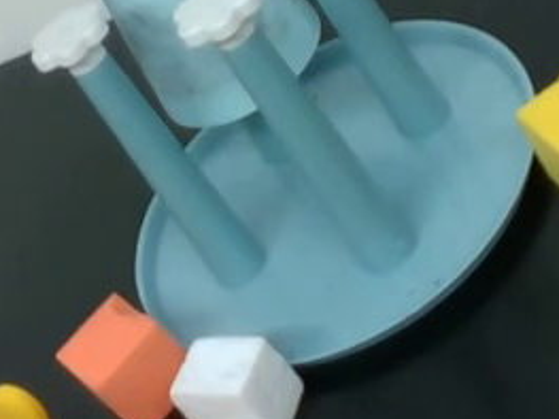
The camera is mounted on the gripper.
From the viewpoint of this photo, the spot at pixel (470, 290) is 16.0 inches away.
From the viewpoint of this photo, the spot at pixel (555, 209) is 16.2 inches away.
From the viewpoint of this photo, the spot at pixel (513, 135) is 17.1 inches away.
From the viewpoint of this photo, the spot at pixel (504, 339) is 15.3 inches away.
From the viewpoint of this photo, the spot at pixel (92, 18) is 16.1 inches away.
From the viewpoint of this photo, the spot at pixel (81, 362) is 17.6 inches away.
